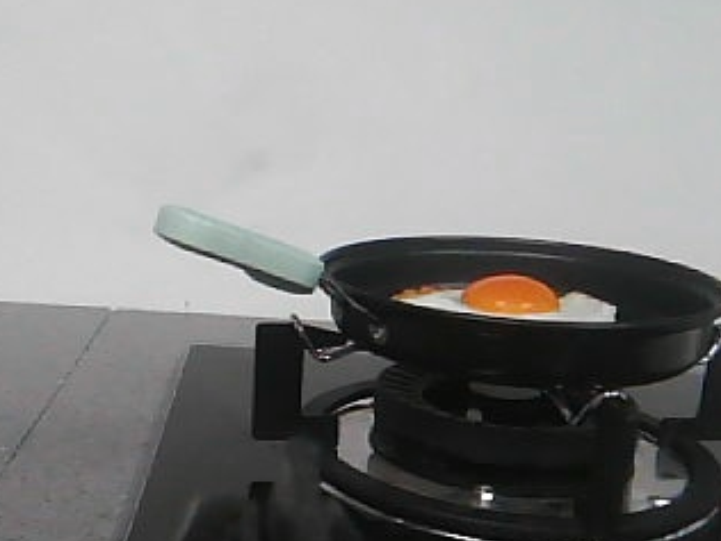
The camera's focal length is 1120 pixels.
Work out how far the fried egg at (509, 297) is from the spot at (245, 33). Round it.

Approximately 32 centimetres

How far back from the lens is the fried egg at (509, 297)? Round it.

Approximately 47 centimetres

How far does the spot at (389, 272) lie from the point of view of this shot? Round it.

Approximately 51 centimetres

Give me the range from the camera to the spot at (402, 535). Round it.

Approximately 40 centimetres

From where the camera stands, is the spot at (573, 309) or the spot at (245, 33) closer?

The spot at (573, 309)

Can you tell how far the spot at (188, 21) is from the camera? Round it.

Approximately 70 centimetres

